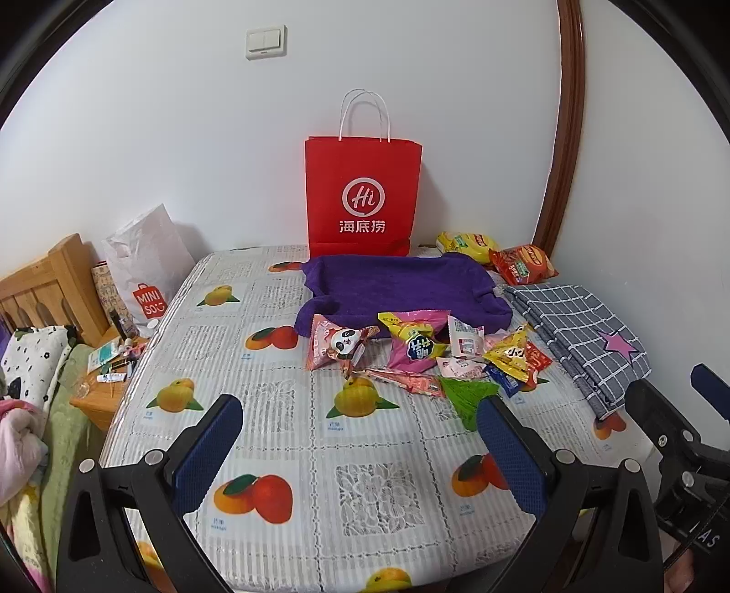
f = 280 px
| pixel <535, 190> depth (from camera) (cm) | 66 |
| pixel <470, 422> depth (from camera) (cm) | 29 |
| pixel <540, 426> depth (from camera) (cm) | 29 |
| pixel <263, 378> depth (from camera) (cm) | 35 |
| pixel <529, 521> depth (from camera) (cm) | 20 |
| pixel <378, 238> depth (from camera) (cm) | 59 |
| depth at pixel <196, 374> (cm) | 34 |
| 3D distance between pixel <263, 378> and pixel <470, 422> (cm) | 27 |
